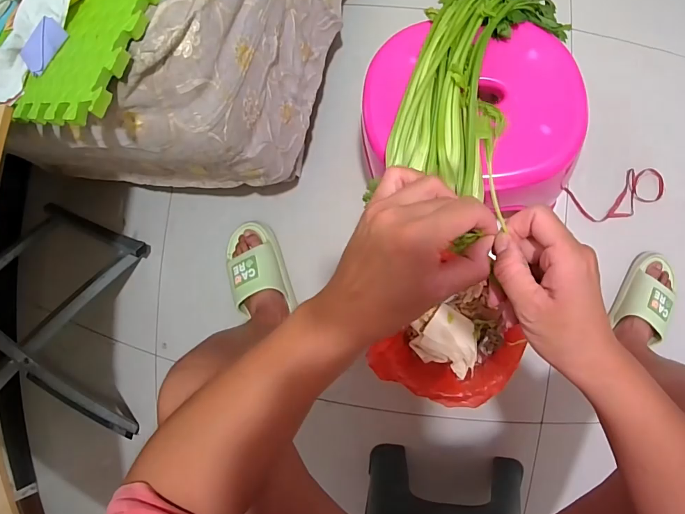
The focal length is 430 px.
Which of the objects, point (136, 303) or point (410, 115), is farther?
point (136, 303)

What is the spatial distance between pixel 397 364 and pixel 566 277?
1.281ft

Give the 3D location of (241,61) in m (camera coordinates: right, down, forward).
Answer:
(-0.132, -0.226, 0.468)

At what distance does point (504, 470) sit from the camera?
0.688 m

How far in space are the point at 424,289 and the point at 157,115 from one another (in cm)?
38.1

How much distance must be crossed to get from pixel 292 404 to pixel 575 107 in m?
0.470

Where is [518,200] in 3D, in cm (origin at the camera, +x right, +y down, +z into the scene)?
(23.8, -7.6, 54.4)

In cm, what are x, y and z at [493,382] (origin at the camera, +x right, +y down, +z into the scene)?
(19.7, 17.6, 54.2)

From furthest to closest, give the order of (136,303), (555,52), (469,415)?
(136,303)
(469,415)
(555,52)

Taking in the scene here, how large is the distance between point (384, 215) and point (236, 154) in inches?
14.04

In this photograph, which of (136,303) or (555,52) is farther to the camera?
(136,303)

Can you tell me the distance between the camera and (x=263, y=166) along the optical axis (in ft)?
2.004

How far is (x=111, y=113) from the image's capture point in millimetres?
449

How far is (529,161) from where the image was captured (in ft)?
1.544

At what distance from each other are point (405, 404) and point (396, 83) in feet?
1.813

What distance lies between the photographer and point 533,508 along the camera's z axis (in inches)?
27.05

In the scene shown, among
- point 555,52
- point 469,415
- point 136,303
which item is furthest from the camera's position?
point 136,303

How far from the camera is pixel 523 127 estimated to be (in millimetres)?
470

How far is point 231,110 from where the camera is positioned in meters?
0.485

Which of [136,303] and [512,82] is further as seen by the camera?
[136,303]

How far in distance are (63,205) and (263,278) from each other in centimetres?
64.5

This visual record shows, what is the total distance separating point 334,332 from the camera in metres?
0.249

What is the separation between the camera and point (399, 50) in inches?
19.96
